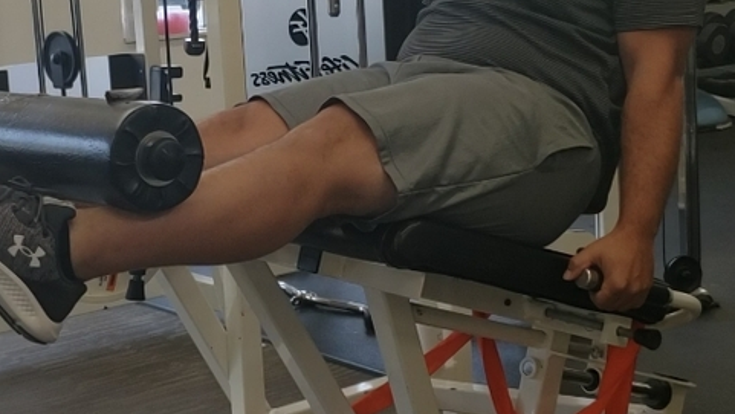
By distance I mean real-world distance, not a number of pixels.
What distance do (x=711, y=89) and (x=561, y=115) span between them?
187 inches

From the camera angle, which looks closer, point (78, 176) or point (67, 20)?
point (78, 176)

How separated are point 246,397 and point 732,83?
15.4 ft

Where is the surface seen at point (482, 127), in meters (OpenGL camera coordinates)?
(0.15, 0.10, -1.67)

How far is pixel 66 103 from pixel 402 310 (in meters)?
0.51

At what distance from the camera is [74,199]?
155 cm

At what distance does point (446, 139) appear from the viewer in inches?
64.8

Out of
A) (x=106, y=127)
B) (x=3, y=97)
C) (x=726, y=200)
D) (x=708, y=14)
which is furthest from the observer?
(x=708, y=14)

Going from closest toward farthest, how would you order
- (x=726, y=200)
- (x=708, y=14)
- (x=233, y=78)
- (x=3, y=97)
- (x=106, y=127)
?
(x=106, y=127) < (x=3, y=97) < (x=233, y=78) < (x=726, y=200) < (x=708, y=14)

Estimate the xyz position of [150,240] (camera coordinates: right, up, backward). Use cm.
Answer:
(-25, -4, -150)

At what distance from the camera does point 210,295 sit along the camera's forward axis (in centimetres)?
311

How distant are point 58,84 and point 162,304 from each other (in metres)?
0.69

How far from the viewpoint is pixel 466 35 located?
187cm

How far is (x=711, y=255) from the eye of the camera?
372 cm

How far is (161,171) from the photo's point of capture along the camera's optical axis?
1462 millimetres

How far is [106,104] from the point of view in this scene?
153 cm

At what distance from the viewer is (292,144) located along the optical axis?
1.59 metres

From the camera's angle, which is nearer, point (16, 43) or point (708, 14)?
point (16, 43)

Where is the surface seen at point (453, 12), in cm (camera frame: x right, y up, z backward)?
(13, 29, -192)

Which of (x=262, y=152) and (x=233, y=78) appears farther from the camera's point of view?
(x=233, y=78)

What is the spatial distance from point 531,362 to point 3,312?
31.6 inches

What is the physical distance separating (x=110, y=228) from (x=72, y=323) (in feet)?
6.09

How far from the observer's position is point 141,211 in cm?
148
